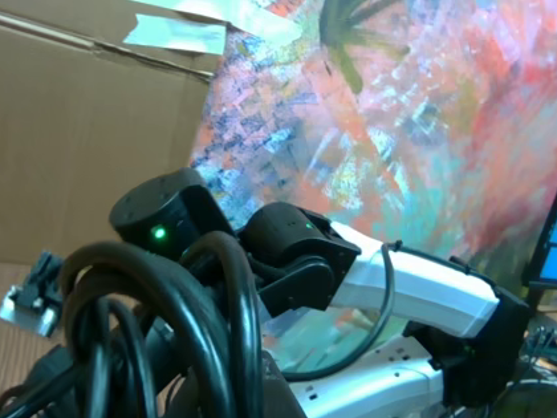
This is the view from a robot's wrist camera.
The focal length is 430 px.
Tell me the distance from the viewpoint to pixel (312, 13). Use a full sentence.
From the viewpoint of this photo, pixel (312, 13) is 0.862m away.
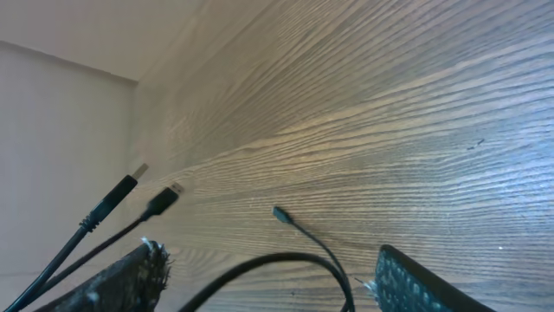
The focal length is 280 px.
Tell me the distance from the viewpoint to pixel (211, 249). Use a full sentence.
From the viewpoint of this photo, pixel (211, 249) is 0.474m away.
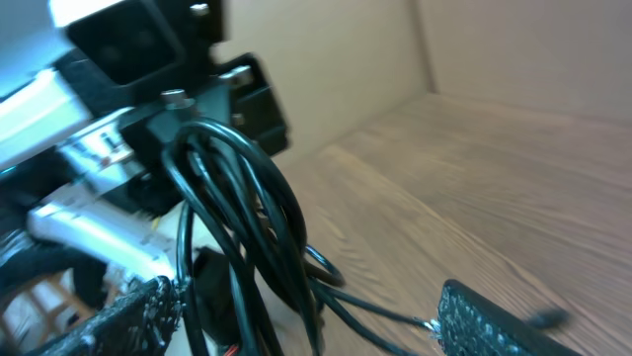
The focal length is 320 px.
Tell me the distance from the viewpoint to pixel (289, 160). Use a full sentence.
From the viewpoint of this photo, pixel (289, 160) is 1.046m away.
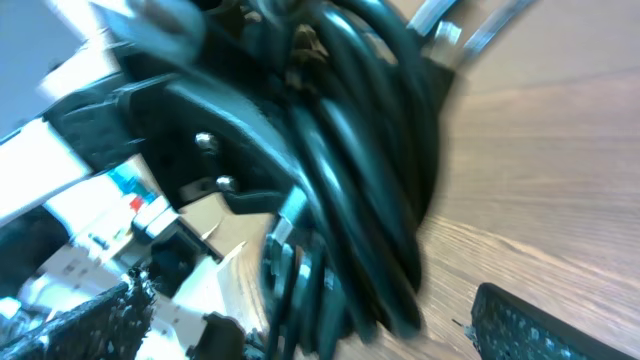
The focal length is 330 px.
Tell me the distance from the viewpoint to pixel (342, 118). Use a full sentence.
From the viewpoint of this photo, pixel (342, 118) is 0.095m away.
